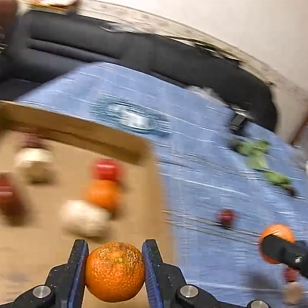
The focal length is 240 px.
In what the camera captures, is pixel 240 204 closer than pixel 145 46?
Yes

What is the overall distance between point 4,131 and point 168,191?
8.93 inches

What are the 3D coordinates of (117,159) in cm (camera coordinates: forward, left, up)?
(30.8, 4.8, -0.7)

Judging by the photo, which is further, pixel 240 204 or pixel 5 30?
pixel 5 30

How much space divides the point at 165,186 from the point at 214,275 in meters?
0.132

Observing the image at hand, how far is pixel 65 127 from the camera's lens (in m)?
0.277

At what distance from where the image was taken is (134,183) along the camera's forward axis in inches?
11.14

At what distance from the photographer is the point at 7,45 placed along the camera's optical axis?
4.042 ft

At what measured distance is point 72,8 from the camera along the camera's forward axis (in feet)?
4.316

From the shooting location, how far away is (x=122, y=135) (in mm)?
293

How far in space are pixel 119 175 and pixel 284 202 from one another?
0.337 metres

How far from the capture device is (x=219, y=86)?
1357 mm

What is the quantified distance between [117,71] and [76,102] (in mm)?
271

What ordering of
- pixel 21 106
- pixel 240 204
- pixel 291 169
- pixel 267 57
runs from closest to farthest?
pixel 21 106 → pixel 240 204 → pixel 291 169 → pixel 267 57

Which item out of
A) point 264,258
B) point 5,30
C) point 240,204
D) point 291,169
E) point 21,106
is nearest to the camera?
point 264,258

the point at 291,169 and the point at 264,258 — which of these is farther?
the point at 291,169

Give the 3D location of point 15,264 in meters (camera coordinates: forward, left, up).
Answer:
(0.140, 0.103, -0.082)

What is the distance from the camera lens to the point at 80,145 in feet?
0.957

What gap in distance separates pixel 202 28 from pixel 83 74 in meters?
1.212

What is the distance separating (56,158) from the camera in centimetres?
25.8

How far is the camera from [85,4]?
1373 millimetres

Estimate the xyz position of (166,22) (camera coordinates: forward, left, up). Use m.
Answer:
(1.415, -0.114, 0.886)

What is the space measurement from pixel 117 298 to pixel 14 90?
1365 millimetres
